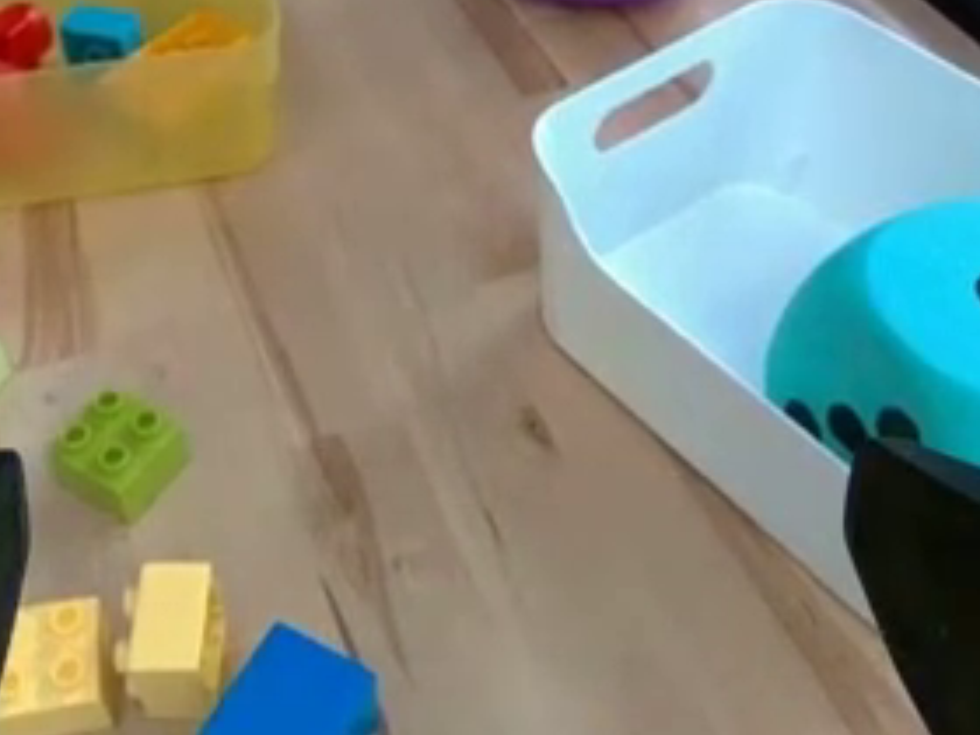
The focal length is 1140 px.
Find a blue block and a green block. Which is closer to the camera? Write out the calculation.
Blue block: at (288, 726), depth ≈ 28.4 cm
Green block: at (120, 449), depth ≈ 35.7 cm
Compare the depths: 28.4 < 35.7
Closer: blue block
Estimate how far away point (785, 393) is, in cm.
34.3
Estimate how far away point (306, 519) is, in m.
0.361
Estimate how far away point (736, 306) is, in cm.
40.9
